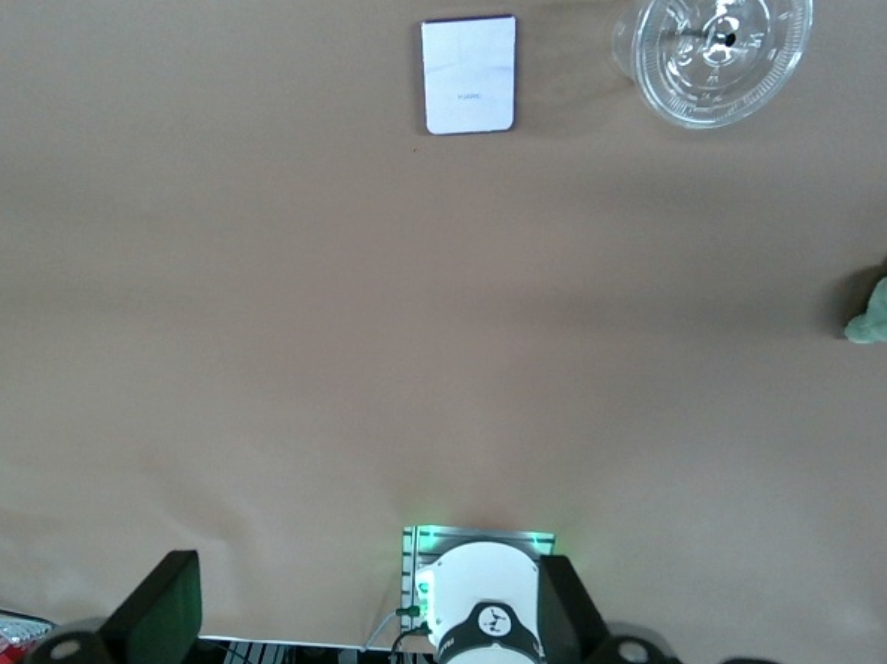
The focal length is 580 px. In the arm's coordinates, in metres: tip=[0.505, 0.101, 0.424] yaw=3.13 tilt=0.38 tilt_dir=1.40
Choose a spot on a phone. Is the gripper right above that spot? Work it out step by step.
Phone: at (469, 75)
Spot straight below the gripper: (424, 206)
Gap right in the image ≈ 0.039 m
Gap up in the image ≈ 0.111 m
Image right, in the arm's axes = (cos(yaw), sin(yaw)) = (cos(3.13), sin(3.13)) = (-1.000, 0.012)
Image up, in the arm's axes = (-sin(yaw), cos(yaw)) = (-0.012, -1.000)
Move = gap right * image right + gap up * image up = 0.039 * (-1.000, 0.012) + 0.111 * (-0.012, -1.000) = (-0.040, -0.111) m
New position = tip + move = (0.505, 0.101) + (-0.040, -0.111) = (0.465, -0.010) m
Distance to move = sqrt((-0.040)^2 + (-0.111)^2) = 0.118 m
Lined up (within 0.02 m)? 0.118 >= 0.02, so no
